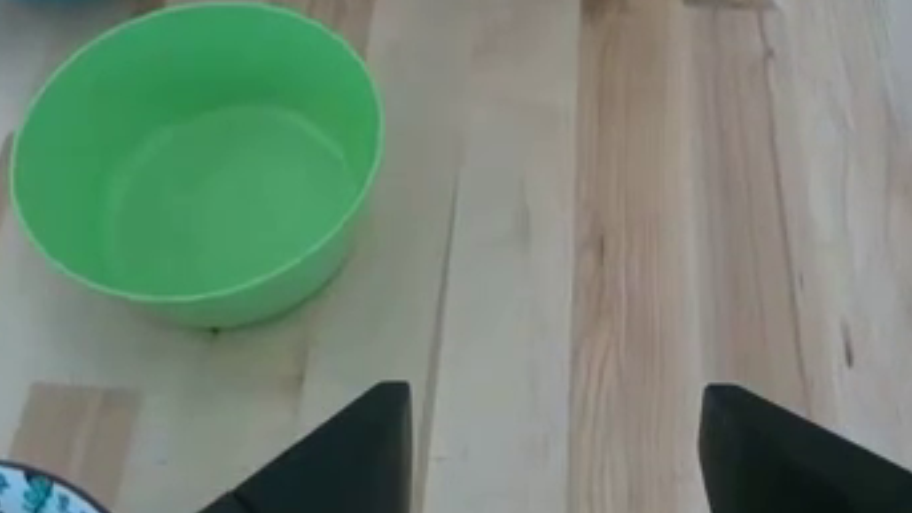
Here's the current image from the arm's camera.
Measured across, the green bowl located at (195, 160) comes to 11.2cm.
